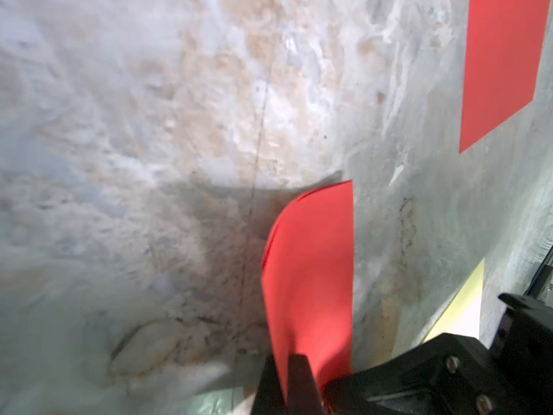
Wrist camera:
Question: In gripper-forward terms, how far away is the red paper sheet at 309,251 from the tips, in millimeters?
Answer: Roughly 17 millimeters.

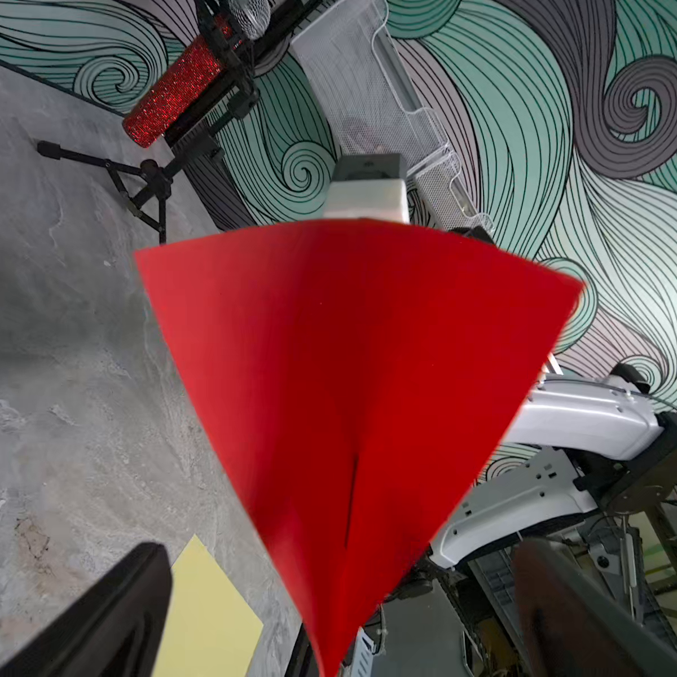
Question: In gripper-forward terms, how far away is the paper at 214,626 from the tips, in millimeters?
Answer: Roughly 141 millimeters.

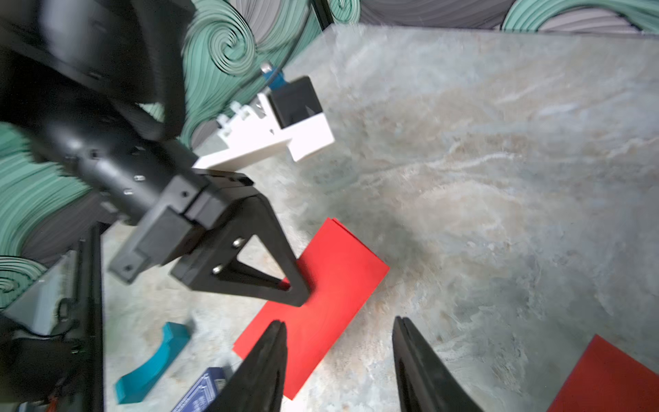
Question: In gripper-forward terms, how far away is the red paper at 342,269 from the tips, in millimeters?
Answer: Roughly 66 millimeters.

